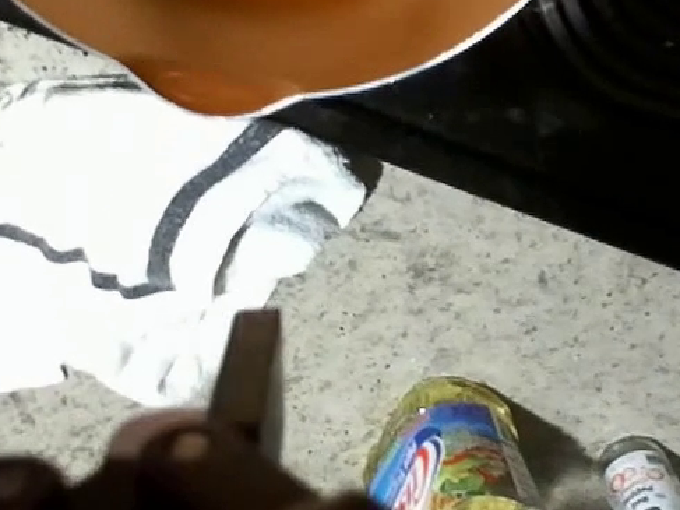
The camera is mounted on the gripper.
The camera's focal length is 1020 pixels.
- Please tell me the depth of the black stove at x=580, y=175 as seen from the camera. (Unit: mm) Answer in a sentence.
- I'd estimate 521 mm.
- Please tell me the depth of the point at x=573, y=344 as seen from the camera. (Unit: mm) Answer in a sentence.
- I'd estimate 637 mm.
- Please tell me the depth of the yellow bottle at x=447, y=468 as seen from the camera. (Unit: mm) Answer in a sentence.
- I'd estimate 570 mm.
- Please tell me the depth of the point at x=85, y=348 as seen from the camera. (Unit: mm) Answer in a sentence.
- I'd estimate 575 mm.
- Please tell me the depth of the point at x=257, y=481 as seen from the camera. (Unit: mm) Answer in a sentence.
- I'd estimate 110 mm.
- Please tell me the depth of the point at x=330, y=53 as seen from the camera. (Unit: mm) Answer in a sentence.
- I'd estimate 359 mm.
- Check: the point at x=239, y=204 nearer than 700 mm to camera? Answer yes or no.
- Yes.
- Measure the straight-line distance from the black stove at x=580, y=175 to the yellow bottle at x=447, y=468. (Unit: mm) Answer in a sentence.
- I'd say 178 mm.
